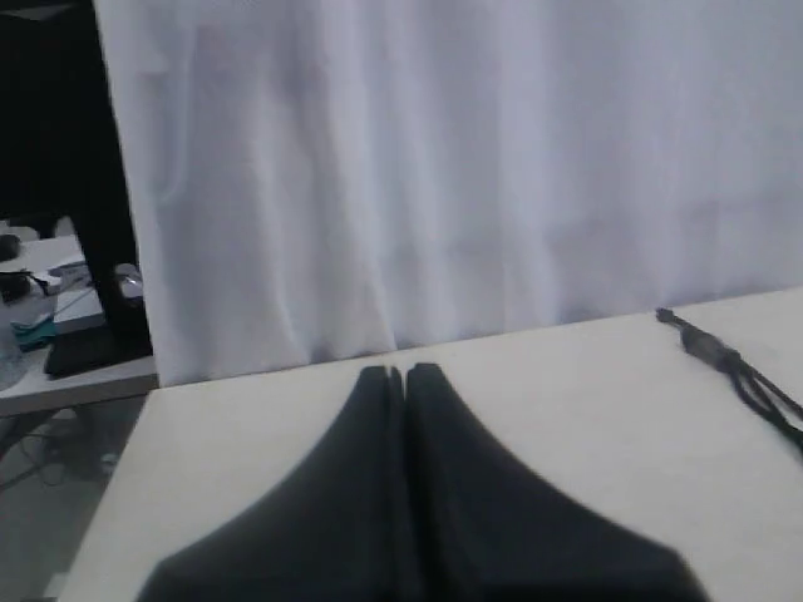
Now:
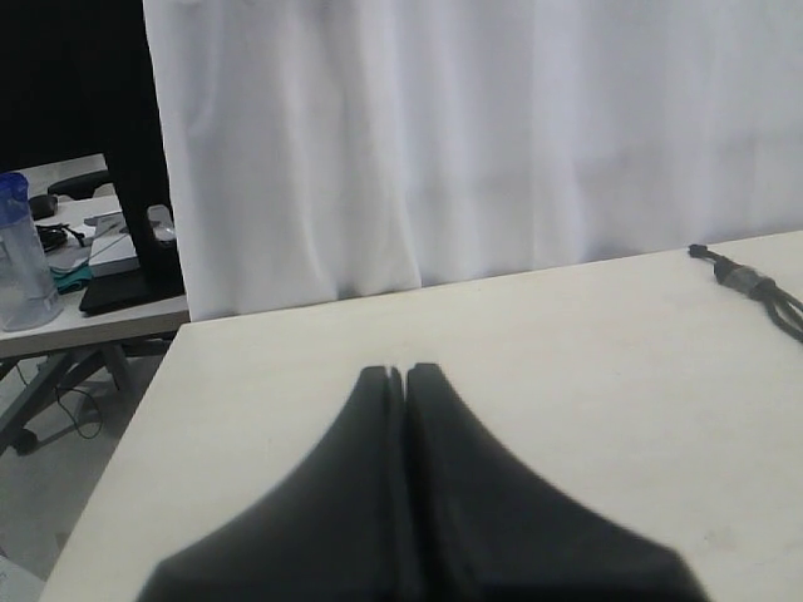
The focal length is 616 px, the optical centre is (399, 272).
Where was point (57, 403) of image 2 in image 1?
[15, 447]
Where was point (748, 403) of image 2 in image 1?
[716, 489]
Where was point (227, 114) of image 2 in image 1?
[199, 185]
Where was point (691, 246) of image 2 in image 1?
[659, 310]
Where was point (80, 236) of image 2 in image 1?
[44, 284]
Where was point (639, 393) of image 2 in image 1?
[611, 476]
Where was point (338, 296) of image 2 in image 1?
[311, 360]
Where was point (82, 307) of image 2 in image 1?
[47, 370]
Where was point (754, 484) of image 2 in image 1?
[724, 583]
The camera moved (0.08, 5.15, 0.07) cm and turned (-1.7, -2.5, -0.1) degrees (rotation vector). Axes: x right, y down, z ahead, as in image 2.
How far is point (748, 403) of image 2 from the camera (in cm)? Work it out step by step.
In image 1: (716, 489)
Lens distortion: small
Corrected for the turn = (716, 489) rotated by (1.7, 2.5, 0.1) degrees = (747, 474)
Parallax in y = 474 - 403 = 71 px
Pixels from centre = 474 - 272 = 202 px
Depth = (focal length · move down - pixels from centre · move ahead) / parallax = (616 · 5.15 - 202 · 0.07) / 71 = (3172.4 - 14.14) / 71 = 3158.26 / 71 = 44.5 cm
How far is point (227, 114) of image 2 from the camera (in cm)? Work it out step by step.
In image 1: (199, 185)
Lens distortion: small
Corrected for the turn = (199, 185) rotated by (1.7, 2.5, 0.1) degrees = (228, 167)
Parallax in y = 167 - 114 = 53 px
Pixels from centre = 167 - 272 = -105 px
Depth = (focal length · move down - pixels from centre · move ahead) / parallax = (616 · 5.15 - (-105) · 0.07) / 53 = (3172.4 - (-7.35)) / 53 = 3179.75 / 53 = 60.0 cm
